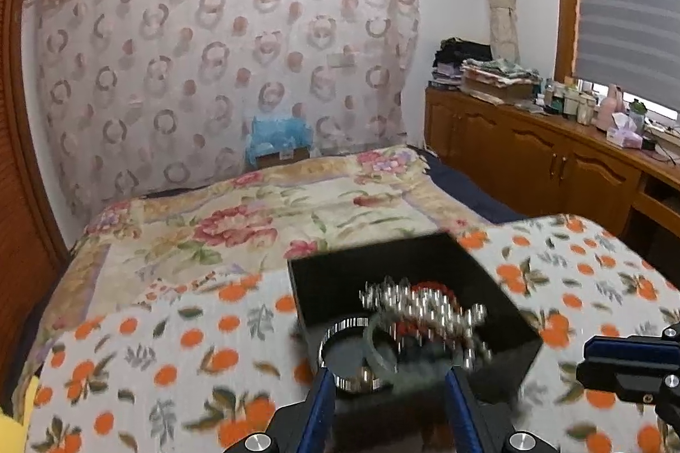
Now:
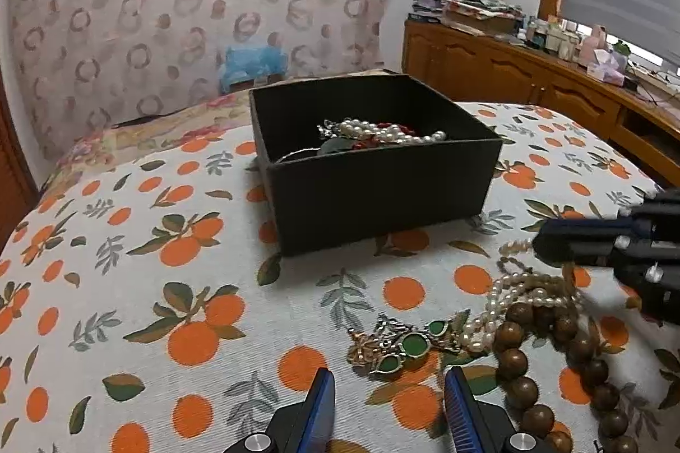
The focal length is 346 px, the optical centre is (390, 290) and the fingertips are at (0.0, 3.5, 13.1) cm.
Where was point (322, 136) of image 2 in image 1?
[363, 306]
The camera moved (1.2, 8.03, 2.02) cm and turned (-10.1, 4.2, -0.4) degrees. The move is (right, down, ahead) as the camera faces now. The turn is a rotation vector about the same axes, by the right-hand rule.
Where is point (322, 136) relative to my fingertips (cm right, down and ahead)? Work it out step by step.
Same point in image 1: (363, 306)
Lens distortion: too large to triangulate
Depth by eye: about 23.6 cm
Right of the camera: about -5.1 cm
Down from the camera: about -11.5 cm
Offset = (right, down, depth) - fingertips = (-5.1, -11.5, 23.6) - (0.0, 3.5, 13.1) = (-5.1, -15.0, 10.5) cm
Is that point where the fingertips would close? no
